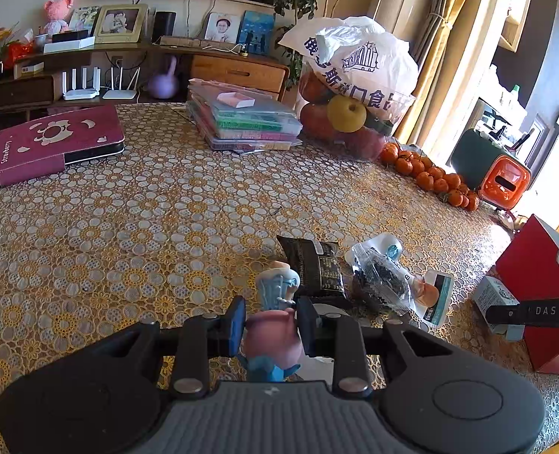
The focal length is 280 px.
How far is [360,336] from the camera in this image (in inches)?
3.20

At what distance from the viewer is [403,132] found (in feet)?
4.610

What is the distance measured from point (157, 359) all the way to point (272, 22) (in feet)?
6.181

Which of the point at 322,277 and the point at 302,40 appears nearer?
the point at 322,277

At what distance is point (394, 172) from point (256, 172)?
29.6 cm

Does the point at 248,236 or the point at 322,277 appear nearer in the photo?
the point at 322,277

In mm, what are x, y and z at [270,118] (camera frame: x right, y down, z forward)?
(-13, -159, 390)

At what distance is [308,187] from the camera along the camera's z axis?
358 millimetres

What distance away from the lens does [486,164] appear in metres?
0.489

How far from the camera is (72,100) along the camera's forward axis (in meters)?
1.185

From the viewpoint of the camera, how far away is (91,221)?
215 millimetres

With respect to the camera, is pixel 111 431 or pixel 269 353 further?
pixel 269 353

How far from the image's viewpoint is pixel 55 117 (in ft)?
1.026

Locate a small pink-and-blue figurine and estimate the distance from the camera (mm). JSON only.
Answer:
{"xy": [274, 338], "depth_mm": 118}

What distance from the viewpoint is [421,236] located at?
34.6cm

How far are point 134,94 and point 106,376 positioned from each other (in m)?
1.727

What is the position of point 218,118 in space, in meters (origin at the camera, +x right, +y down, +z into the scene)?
(-0.080, -0.145, 0.351)

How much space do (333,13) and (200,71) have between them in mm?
853
